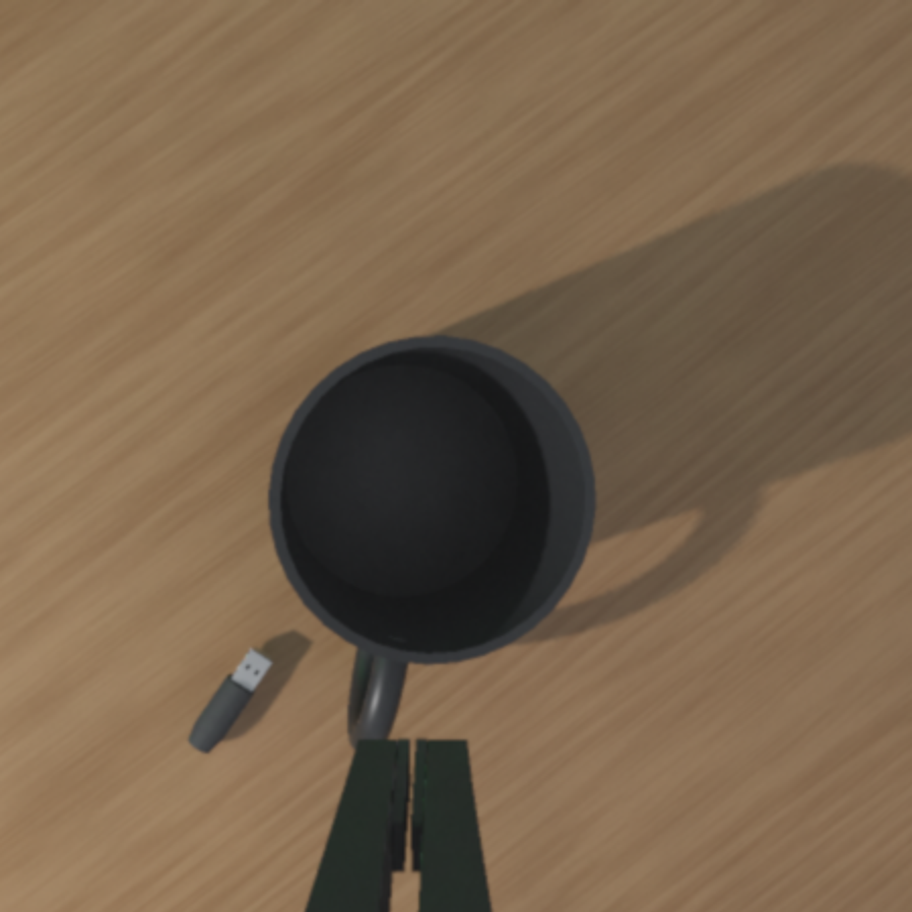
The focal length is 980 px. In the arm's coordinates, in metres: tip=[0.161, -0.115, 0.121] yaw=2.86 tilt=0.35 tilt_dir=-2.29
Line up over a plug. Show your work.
Plug: pixel (228, 701)
Where the gripper would land: (378, 649)
Offset right in the picture ≈ -0.043 m
Offset up in the picture ≈ -0.033 m
Picture right, in the arm's axes = (cos(yaw), sin(yaw)) = (cos(2.86), sin(2.86)) = (-0.961, 0.278)
Picture up, in the arm's axes = (-sin(yaw), cos(yaw)) = (-0.278, -0.961)
Move = offset right · picture right + offset up · picture up = -0.043 · (-0.961, 0.278) + (-0.033) · (-0.278, -0.961) = (0.050, 0.020) m
Goal = tip + move = (0.161, -0.115) + (0.050, 0.020) = (0.211, -0.095) m
Distance to move = √(0.050² + 0.020²) = 0.054 m
Already lined up (within 0.02 m)? 0.054 ≥ 0.02, so no
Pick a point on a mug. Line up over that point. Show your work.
Mug: pixel (429, 508)
Where the gripper would land: (378, 649)
Offset right in the picture ≈ 0.024 m
Offset up in the picture ≈ 0.029 m
Picture right, in the arm's axes = (cos(yaw), sin(yaw)) = (cos(2.86), sin(2.86)) = (-0.961, 0.278)
Picture up, in the arm's axes = (-sin(yaw), cos(yaw)) = (-0.278, -0.961)
Move = offset right · picture right + offset up · picture up = 0.024 · (-0.961, 0.278) + 0.029 · (-0.278, -0.961) = (-0.031, -0.021) m
Goal = tip + move = (0.161, -0.115) + (-0.031, -0.021) = (0.130, -0.136) m
Distance to move = √((-0.031)² + (-0.021)²) = 0.037 m
Already lined up (within 0.02 m)? 0.037 ≥ 0.02, so no
